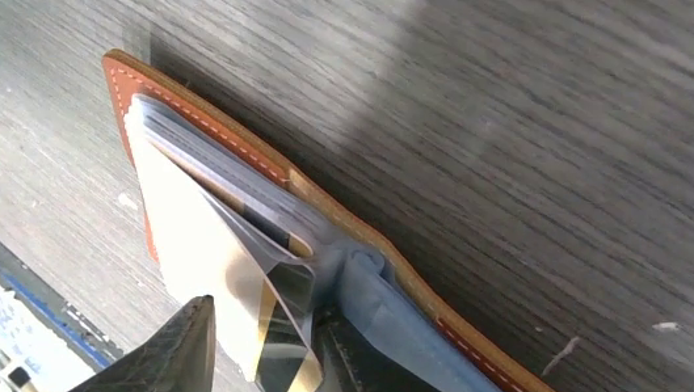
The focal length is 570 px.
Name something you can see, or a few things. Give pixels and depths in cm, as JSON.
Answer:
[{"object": "shiny gold card", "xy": [290, 374], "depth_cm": 14.5}]

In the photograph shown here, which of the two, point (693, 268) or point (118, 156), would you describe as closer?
point (693, 268)

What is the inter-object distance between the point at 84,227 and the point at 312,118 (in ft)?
0.570

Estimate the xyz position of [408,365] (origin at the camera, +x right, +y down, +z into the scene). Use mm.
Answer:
(13, 37, 125)

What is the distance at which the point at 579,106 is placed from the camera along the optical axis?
89 millimetres

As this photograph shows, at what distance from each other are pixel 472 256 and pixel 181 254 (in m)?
0.080

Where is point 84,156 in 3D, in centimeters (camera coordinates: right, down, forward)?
(-9.7, -1.5, 20.1)

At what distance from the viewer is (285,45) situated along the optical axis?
114 millimetres

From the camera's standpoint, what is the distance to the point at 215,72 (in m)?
0.131

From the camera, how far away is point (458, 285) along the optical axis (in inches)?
5.03

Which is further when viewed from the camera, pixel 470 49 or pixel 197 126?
pixel 197 126

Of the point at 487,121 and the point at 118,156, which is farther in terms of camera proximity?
the point at 118,156

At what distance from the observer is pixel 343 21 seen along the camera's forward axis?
103 mm

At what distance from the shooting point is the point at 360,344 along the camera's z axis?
0.108 metres

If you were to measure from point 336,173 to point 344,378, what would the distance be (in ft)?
0.168

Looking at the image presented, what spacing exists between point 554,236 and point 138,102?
0.097 metres

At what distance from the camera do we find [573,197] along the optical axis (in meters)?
0.099

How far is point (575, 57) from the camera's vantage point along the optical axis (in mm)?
86
